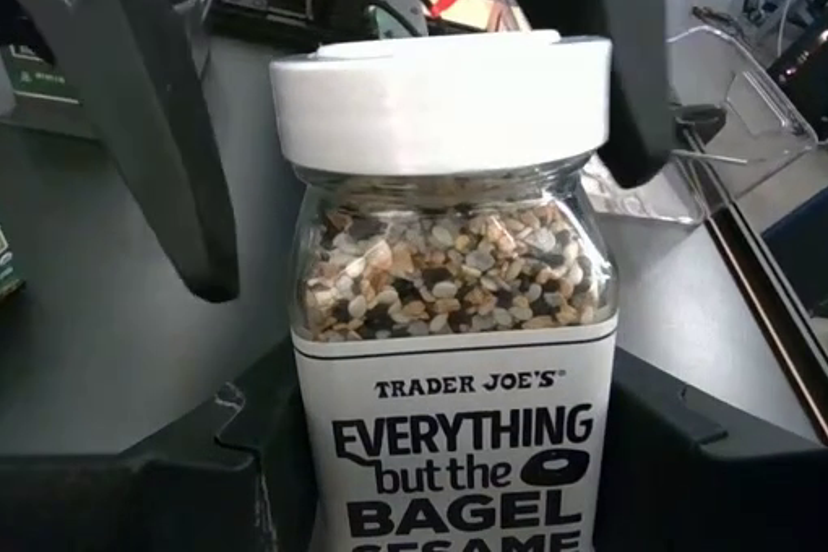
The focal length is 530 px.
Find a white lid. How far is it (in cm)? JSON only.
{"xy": [439, 104], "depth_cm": 5.9}
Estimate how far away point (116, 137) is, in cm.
6.5
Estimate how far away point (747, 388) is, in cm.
37.9
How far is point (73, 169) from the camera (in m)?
0.32
